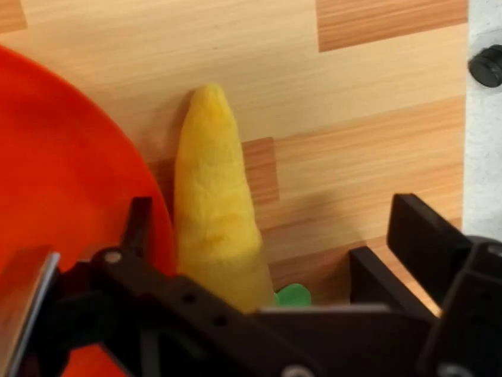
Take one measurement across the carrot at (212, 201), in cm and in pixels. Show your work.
Real size ≈ 3.3 cm
Edges: (173, 210), (251, 193)
Size in pixels = sqrt((251 - 173)^2 + (210 - 193)^2) = 80 px
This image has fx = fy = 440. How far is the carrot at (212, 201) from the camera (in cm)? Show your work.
Distance from the camera = focal length * real size / size in pixels = 440 * 3.3 / 80 = 18.1 cm
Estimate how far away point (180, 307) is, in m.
0.088
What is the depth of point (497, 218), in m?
1.060
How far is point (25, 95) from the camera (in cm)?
17.3
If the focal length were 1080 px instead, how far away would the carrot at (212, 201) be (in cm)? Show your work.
Distance from the camera = focal length * real size / size in pixels = 1080 * 3.3 / 80 = 44.5 cm
